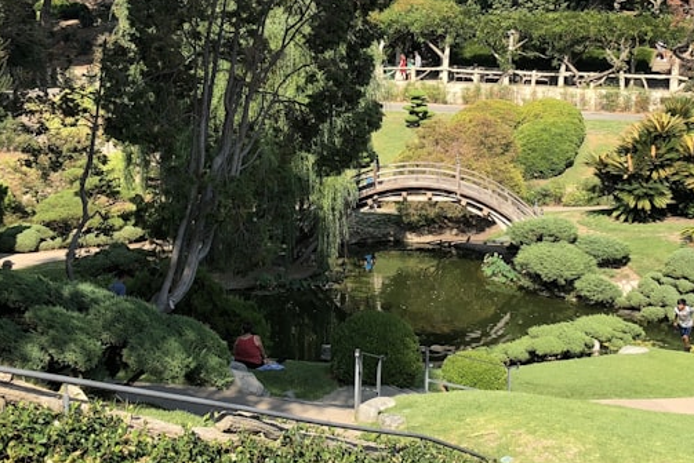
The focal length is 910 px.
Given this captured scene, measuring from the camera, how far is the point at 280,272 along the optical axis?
26.9 meters

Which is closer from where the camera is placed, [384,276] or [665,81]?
[384,276]

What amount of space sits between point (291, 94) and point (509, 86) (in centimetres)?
2193

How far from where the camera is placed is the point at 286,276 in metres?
26.8

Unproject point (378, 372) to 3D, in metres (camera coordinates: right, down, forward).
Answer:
(0.54, 2.33, 15.30)

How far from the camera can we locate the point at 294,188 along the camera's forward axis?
24.9m

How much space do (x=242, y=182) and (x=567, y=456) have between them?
8.26 metres

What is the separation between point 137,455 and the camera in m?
7.48

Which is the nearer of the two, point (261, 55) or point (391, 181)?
point (261, 55)

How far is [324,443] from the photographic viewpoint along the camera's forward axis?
28.2 feet

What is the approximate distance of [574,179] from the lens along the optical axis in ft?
117

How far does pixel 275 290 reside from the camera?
86.3ft

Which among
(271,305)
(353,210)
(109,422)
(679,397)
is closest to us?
(109,422)

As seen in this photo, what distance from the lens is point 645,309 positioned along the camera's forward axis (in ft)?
79.6

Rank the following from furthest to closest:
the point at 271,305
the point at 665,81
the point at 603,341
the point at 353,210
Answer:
the point at 665,81 > the point at 353,210 > the point at 271,305 > the point at 603,341

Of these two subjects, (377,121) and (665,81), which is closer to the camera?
(377,121)

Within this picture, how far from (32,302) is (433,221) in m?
22.3

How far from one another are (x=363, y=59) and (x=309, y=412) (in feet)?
22.7

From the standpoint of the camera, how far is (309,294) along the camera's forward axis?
26.7 metres

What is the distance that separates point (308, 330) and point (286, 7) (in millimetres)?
9317

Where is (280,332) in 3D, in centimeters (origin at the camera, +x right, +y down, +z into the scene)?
(-165, 253, 2331)

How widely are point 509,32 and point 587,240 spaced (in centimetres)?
2008

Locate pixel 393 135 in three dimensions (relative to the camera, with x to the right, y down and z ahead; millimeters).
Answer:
(2107, -4298, 40288)
